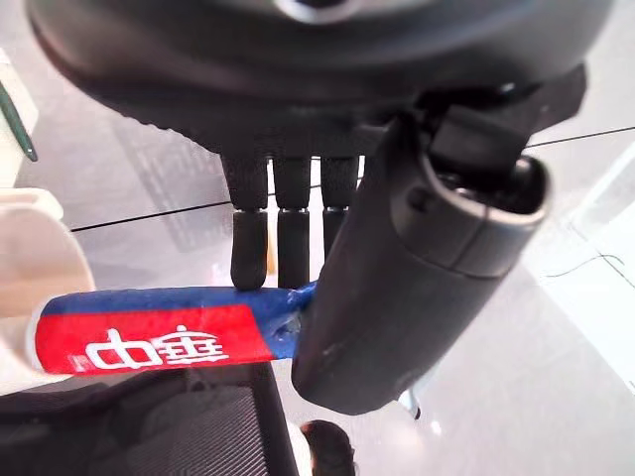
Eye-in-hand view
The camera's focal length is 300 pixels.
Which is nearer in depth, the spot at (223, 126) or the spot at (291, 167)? The spot at (223, 126)
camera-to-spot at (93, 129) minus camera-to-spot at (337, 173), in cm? 25.9 cm
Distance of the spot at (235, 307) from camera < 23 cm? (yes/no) Yes
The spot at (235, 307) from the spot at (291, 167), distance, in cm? 6.6 cm
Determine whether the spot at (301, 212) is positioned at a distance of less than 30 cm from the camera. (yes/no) Yes
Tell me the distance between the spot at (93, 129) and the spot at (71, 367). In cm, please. 38.6 cm
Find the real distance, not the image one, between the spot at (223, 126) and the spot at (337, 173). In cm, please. 6.5 cm
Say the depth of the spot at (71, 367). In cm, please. 12.6 cm
